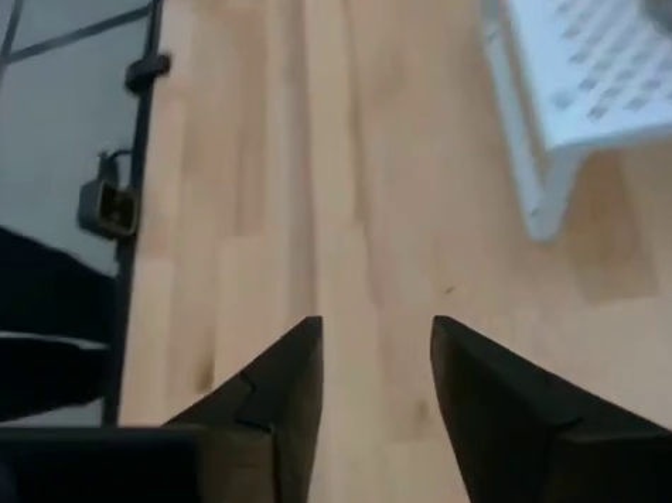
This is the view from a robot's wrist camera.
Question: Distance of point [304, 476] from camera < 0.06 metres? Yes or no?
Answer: no

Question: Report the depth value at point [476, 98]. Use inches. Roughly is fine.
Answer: Roughly 15 inches.

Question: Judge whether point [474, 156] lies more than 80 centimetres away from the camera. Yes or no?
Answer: no

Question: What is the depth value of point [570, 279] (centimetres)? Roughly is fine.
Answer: Depth: 31 centimetres.

